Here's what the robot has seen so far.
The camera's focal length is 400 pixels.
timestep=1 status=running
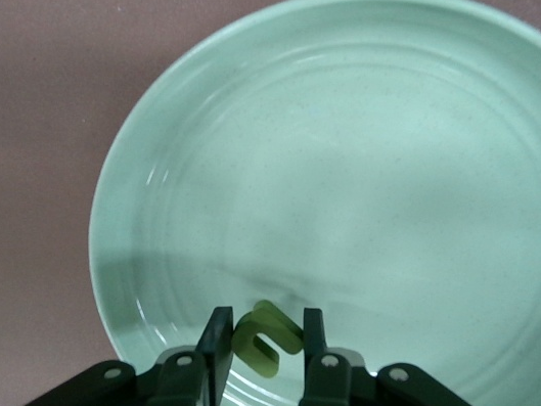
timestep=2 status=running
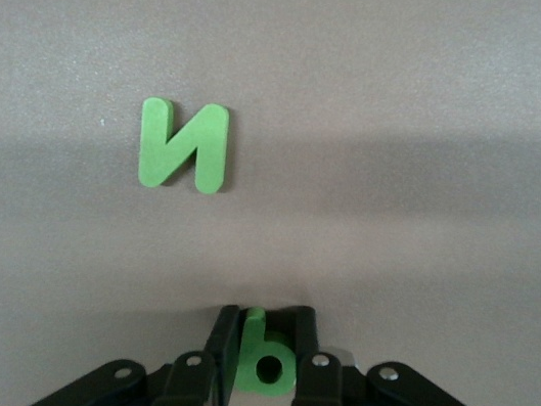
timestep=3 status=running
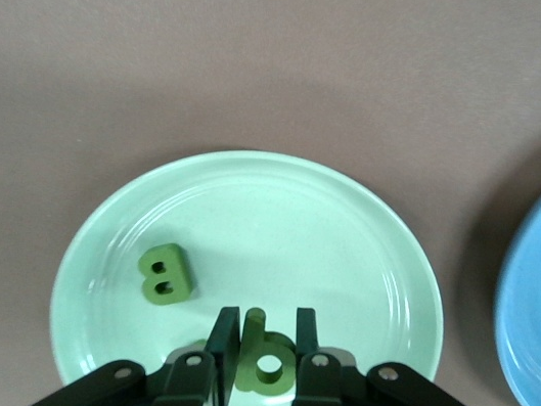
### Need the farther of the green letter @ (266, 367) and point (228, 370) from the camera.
green letter @ (266, 367)

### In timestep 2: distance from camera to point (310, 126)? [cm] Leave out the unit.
14.4

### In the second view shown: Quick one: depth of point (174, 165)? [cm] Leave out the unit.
14.2

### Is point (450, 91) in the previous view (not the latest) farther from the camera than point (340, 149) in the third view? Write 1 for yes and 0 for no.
0

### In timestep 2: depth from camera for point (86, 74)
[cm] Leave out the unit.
14.6

